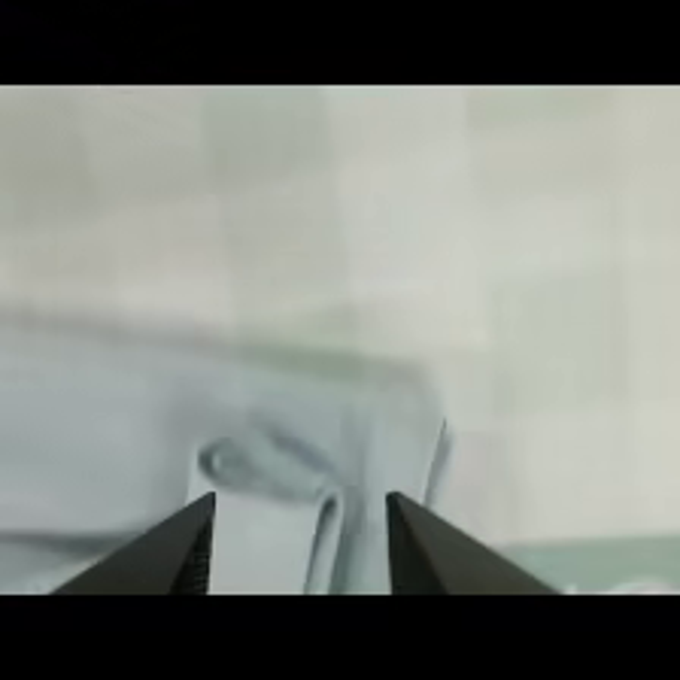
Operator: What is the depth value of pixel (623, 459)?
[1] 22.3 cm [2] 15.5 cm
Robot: 1
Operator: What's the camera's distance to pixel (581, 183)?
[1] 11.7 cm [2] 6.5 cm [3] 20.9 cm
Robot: 3
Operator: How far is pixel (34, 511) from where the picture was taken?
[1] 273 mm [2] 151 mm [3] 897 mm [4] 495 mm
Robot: 1
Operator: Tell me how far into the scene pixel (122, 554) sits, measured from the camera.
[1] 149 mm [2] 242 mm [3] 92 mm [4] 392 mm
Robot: 1
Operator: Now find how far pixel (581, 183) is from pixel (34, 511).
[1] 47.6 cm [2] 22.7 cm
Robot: 2
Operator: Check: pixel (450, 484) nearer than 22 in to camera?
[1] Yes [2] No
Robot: 1
